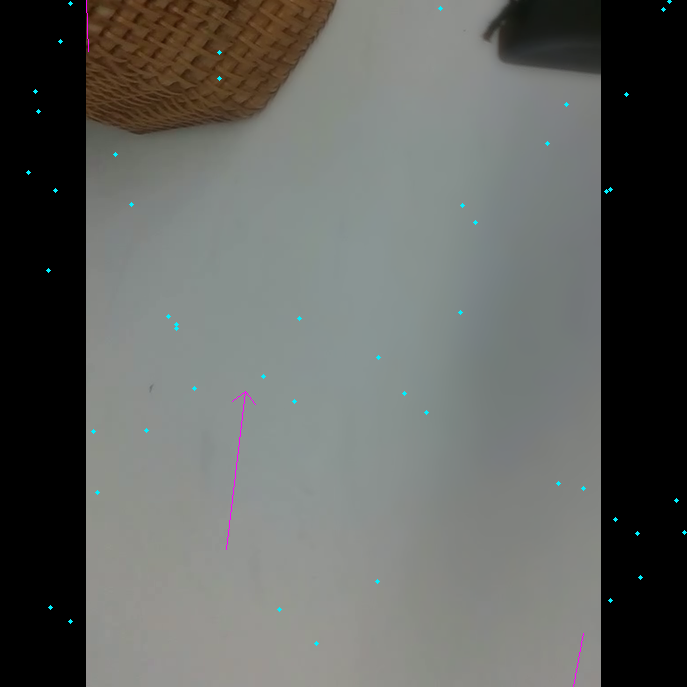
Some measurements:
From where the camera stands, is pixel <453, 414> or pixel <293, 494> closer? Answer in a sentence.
Between pixel <453, 414> and pixel <293, 494>, the one closer to the camera is pixel <453, 414>.

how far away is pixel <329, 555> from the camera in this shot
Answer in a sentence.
The z-distance from the camera to pixel <329, 555> is 0.275 m.

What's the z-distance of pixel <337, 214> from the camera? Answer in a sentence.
Along the camera's viewing axis, pixel <337, 214> is 0.294 m out.

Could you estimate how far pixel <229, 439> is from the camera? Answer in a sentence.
From where the picture was taken, pixel <229, 439> is about 0.319 m away.

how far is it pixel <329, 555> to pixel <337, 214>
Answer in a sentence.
Measured in 3D, the distance from pixel <329, 555> to pixel <337, 214> is 0.118 m.

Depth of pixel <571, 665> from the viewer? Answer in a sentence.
The distance between the lens and pixel <571, 665> is 0.213 m.

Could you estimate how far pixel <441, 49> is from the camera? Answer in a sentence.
Along the camera's viewing axis, pixel <441, 49> is 0.269 m out.

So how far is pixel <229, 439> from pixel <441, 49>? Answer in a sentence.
The Euclidean distance from pixel <229, 439> to pixel <441, 49> measures 0.166 m.

